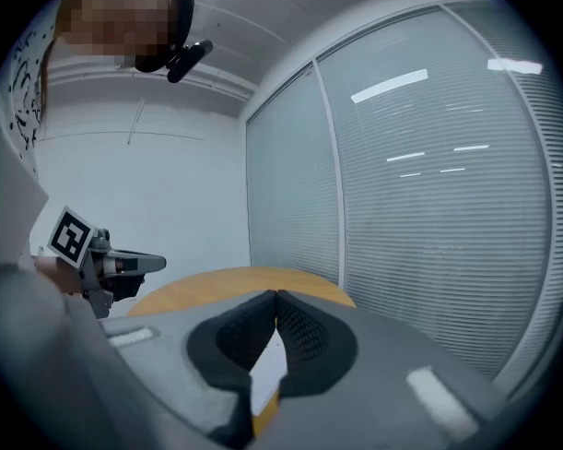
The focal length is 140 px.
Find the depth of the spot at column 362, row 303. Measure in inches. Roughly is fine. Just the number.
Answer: 26
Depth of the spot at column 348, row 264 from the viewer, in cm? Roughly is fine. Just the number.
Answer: 73
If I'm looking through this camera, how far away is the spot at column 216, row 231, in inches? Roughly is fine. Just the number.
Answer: 57
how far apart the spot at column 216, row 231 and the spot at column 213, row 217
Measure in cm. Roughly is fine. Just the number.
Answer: 17
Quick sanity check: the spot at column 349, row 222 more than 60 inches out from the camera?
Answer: no
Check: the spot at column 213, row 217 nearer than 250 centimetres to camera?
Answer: yes
